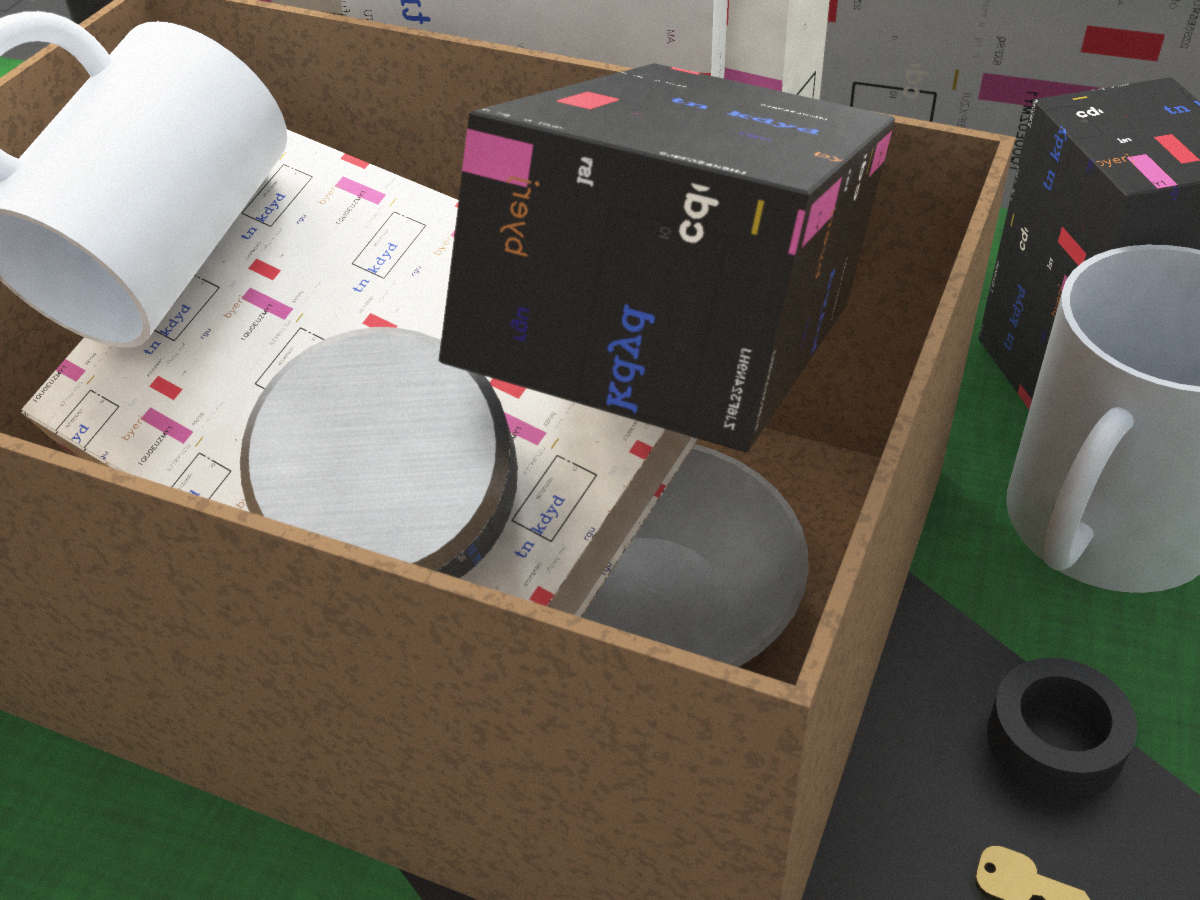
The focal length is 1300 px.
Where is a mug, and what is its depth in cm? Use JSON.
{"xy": [1122, 415], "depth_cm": 47.0}
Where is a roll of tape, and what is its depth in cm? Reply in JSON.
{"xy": [1045, 759], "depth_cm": 45.7}
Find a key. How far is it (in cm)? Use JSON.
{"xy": [1018, 878], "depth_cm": 44.2}
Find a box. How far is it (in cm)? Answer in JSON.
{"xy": [659, 244], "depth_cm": 33.3}
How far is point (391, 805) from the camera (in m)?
0.42
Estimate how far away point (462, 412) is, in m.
0.41
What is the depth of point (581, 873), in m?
0.40
